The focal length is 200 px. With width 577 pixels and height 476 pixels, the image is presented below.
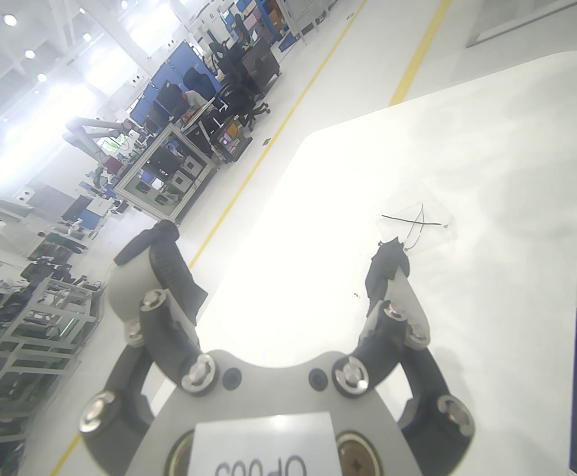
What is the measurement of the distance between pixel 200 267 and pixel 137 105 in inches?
119.96

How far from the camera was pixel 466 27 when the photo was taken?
1562 millimetres

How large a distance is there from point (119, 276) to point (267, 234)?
0.499m

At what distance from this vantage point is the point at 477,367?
0.224 meters

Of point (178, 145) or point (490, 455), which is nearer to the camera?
point (490, 455)

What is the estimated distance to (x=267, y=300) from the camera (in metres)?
0.456

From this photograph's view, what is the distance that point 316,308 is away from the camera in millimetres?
374

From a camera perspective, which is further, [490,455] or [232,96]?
[232,96]

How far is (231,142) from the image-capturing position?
10.006ft

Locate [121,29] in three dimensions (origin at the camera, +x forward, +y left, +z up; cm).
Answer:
(412.0, 319.1, 423.4)

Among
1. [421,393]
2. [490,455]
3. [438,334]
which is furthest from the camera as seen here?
[438,334]

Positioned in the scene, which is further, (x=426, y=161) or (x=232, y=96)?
(x=232, y=96)

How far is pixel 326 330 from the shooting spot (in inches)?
13.53

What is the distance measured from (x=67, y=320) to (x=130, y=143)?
111.19 inches

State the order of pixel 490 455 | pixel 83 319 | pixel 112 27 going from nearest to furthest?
pixel 490 455 < pixel 83 319 < pixel 112 27

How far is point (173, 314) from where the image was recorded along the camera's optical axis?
0.079 m

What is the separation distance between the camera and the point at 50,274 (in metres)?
3.882

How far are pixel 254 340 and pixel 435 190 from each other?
44.6cm

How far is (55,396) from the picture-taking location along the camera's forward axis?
2.505m

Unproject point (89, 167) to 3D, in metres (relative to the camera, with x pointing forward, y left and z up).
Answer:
(4.632, 4.333, 1.582)

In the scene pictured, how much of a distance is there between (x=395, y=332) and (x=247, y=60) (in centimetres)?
492.9

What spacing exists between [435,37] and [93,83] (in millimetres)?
6117

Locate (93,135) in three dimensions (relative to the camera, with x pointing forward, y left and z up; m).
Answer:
(2.765, 2.537, 1.390)
